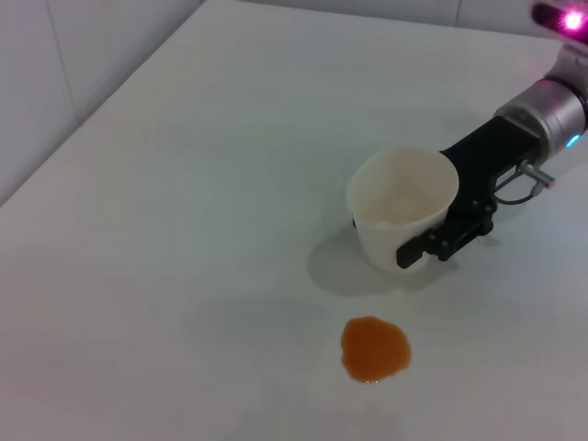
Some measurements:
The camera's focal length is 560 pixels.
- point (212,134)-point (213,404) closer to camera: point (213,404)
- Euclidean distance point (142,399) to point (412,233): 8.2 in
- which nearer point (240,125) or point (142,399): point (142,399)
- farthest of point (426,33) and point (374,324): point (426,33)
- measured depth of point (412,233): 15.3 in
